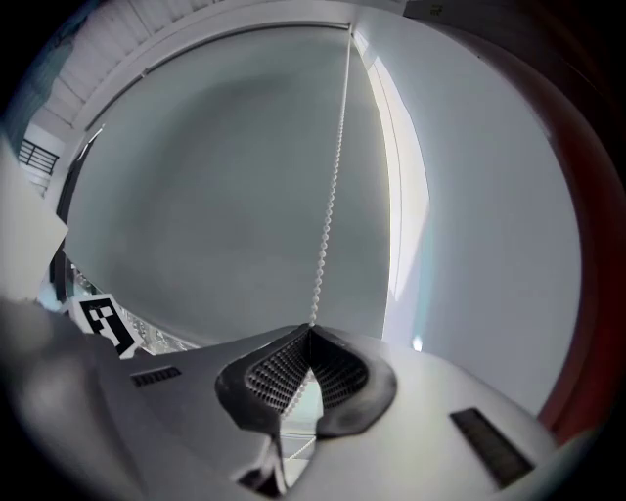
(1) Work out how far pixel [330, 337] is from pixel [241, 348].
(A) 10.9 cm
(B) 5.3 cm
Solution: B
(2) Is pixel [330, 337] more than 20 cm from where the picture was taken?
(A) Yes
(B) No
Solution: B
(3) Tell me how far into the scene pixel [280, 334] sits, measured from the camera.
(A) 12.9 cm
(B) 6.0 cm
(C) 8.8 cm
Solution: C
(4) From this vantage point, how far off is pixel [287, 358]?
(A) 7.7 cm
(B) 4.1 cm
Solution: A
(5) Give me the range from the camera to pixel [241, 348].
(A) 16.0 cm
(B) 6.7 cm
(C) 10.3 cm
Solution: B
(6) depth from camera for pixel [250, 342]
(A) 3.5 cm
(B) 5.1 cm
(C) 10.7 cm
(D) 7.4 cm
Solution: D
